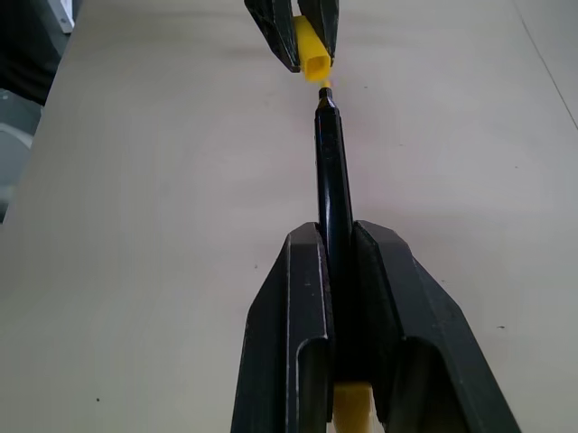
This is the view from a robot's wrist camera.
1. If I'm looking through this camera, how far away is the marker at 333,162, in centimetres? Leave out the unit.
10.3
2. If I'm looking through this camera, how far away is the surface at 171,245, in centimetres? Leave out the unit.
19.5
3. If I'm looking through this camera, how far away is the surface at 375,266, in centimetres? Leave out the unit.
7.0
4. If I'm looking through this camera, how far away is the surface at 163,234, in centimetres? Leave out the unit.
19.8
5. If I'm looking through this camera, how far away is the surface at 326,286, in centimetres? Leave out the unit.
6.7
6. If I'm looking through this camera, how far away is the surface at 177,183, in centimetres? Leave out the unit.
21.3
